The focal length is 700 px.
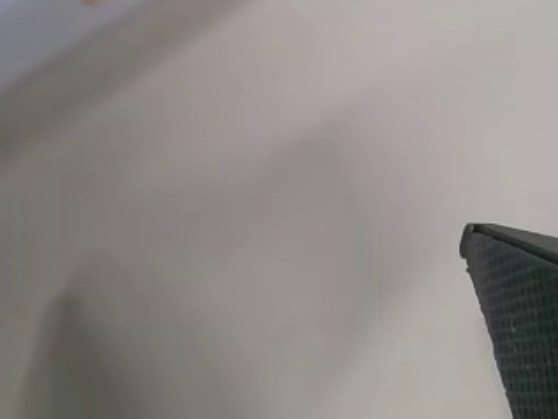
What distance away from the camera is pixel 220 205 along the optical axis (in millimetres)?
129

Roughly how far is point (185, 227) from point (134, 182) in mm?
13

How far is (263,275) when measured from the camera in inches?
4.97

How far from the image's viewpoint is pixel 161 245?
0.12 meters

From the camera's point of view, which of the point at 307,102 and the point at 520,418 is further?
the point at 307,102

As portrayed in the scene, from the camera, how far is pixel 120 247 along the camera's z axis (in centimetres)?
12.1

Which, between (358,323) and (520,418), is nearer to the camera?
(520,418)

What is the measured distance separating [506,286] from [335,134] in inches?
2.17

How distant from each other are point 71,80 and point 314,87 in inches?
1.96

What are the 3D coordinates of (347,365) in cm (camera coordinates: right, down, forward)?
(1.1, 2.7, 12.3)

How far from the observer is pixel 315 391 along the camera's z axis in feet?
0.39

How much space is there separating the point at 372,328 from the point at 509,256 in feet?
0.12

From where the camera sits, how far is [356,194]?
0.450 feet

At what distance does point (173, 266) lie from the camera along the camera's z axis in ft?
0.40

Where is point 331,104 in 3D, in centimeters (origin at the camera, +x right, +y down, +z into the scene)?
(1.0, -2.1, 14.6)

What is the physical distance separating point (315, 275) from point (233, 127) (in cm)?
3.3

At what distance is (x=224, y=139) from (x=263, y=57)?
0.074ft

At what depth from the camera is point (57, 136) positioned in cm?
12.5

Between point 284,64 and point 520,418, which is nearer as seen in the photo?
point 520,418

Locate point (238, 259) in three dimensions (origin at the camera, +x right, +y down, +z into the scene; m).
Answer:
(-0.008, 0.009, 0.126)

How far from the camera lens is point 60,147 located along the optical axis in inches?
4.89
